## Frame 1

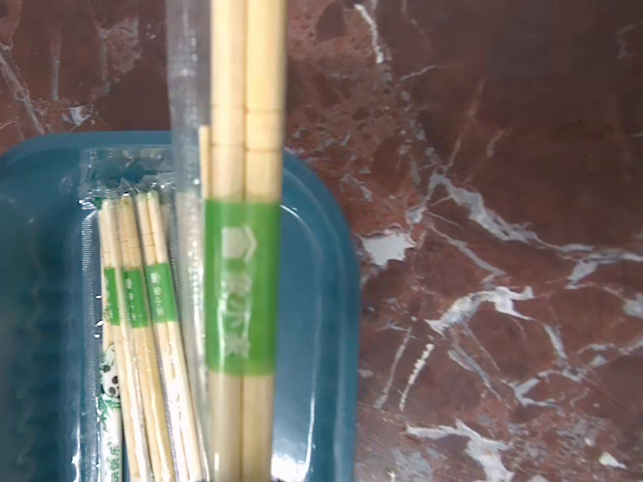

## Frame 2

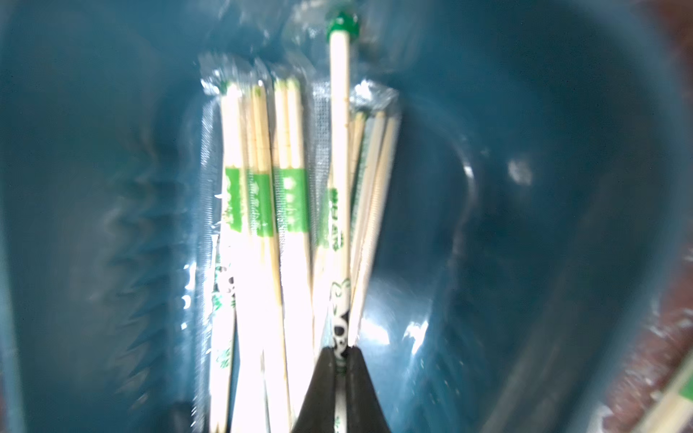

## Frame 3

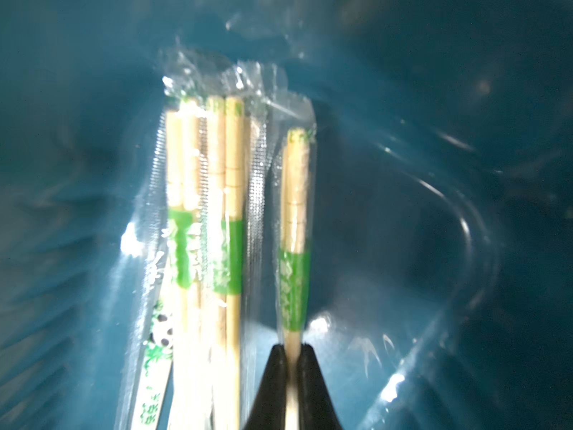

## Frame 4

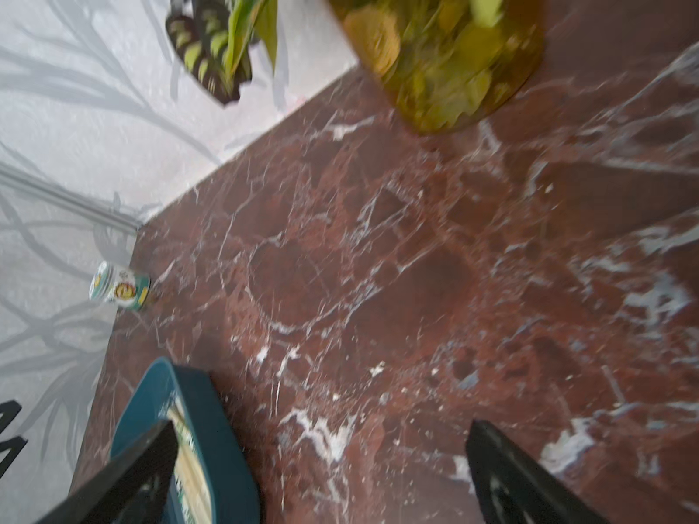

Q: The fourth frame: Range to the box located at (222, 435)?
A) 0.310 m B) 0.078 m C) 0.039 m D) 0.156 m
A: A
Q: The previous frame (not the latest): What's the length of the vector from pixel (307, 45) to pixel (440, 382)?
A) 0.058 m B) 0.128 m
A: B
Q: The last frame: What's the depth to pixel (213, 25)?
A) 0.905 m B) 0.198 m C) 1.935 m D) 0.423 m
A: B
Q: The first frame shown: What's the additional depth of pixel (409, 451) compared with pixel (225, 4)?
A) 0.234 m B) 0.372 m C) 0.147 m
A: C
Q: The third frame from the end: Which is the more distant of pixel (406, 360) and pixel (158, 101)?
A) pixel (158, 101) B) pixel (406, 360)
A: B
